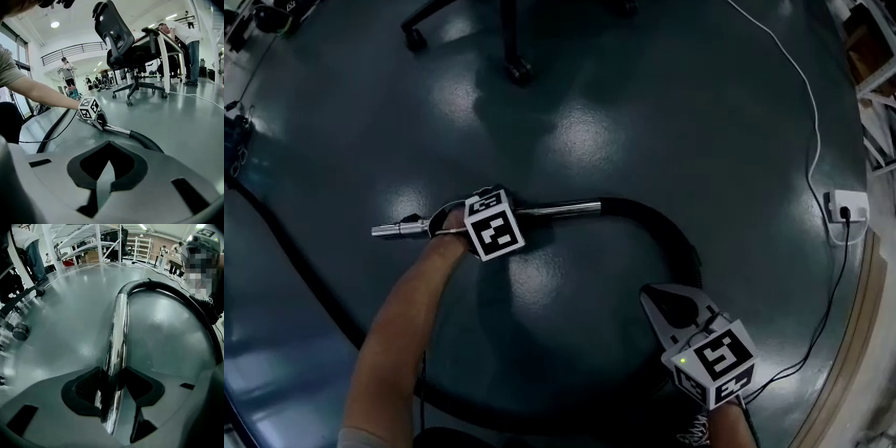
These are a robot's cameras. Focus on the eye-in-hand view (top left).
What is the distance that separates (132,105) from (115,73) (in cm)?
286.7

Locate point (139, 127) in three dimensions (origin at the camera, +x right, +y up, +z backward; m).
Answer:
(0.149, -0.083, -0.345)

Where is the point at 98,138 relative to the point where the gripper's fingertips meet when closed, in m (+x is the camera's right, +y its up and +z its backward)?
(-0.063, -0.094, -0.233)

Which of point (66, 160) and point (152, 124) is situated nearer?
point (66, 160)

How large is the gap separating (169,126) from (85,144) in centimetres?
44.8

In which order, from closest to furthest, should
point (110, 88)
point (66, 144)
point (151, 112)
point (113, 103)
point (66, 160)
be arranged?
point (66, 160), point (66, 144), point (151, 112), point (113, 103), point (110, 88)

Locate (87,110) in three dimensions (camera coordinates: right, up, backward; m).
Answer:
(-0.098, 0.006, -0.257)

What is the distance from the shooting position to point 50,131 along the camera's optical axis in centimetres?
46.7

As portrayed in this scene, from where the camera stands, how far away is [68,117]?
723 millimetres

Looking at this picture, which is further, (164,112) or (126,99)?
(126,99)

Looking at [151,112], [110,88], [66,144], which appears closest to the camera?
[66,144]

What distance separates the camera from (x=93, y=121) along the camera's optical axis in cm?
31.6

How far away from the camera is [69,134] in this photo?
422 mm

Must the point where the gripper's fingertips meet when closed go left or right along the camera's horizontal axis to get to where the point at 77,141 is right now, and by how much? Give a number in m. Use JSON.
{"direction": "left", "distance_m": 0.191}

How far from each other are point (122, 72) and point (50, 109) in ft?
17.149

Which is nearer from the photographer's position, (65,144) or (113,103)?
(65,144)

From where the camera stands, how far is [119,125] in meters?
0.397

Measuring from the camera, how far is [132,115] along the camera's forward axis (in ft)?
1.522

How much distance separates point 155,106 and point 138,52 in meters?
0.475

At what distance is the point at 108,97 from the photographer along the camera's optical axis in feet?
3.612

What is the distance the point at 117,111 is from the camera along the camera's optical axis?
1.849 ft

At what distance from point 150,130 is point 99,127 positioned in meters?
0.264

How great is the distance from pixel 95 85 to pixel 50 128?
198.6 cm

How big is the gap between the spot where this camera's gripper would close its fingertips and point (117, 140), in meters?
0.216

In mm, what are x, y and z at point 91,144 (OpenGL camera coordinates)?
(-101, -166, -312)

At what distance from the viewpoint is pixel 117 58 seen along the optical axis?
0.483 metres

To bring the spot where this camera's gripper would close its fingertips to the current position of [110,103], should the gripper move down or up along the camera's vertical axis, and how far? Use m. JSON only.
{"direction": "up", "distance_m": 0.146}
